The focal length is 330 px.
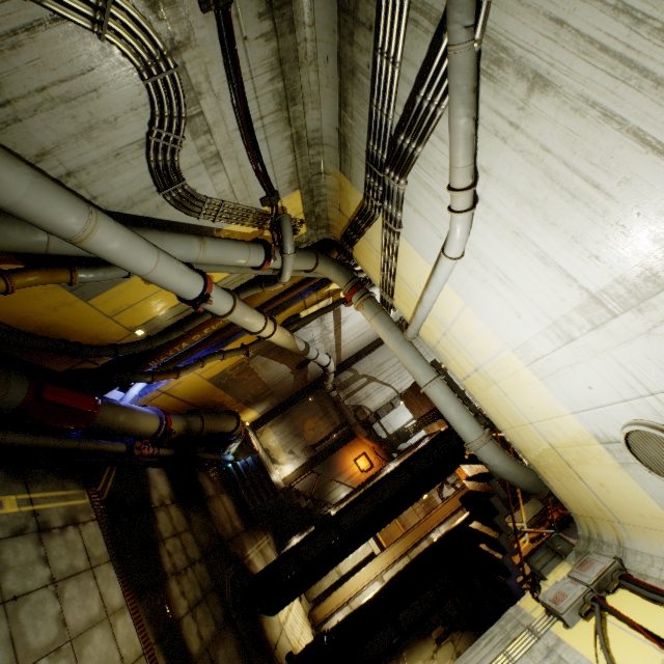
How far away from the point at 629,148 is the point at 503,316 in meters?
2.50

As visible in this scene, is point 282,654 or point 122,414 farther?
point 282,654

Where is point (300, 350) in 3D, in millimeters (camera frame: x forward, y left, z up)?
(10438, 995, -571)

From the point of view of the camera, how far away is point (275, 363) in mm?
13555

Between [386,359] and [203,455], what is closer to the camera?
[203,455]

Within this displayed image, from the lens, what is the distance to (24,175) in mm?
3061

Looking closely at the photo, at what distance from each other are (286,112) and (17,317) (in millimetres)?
5455

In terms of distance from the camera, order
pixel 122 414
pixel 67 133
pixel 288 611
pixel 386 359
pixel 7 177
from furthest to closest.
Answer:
pixel 386 359, pixel 288 611, pixel 122 414, pixel 67 133, pixel 7 177

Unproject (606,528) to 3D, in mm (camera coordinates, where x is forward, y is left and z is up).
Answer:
(5277, -4362, -3125)

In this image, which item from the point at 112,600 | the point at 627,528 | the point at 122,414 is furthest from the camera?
the point at 122,414

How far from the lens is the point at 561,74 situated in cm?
254

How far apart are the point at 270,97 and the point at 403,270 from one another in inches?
140

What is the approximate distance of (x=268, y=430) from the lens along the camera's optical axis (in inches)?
725

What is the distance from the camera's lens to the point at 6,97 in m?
3.39

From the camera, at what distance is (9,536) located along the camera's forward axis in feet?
14.6

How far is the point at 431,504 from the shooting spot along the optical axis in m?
16.8

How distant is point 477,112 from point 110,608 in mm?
8379

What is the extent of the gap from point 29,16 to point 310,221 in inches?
206

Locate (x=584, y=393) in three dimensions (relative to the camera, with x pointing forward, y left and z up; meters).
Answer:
(4.14, -3.15, -0.77)

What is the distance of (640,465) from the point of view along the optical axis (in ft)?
12.7

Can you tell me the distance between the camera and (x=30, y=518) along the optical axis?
4867 mm

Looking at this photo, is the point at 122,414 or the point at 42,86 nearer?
the point at 42,86

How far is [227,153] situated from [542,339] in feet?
17.5
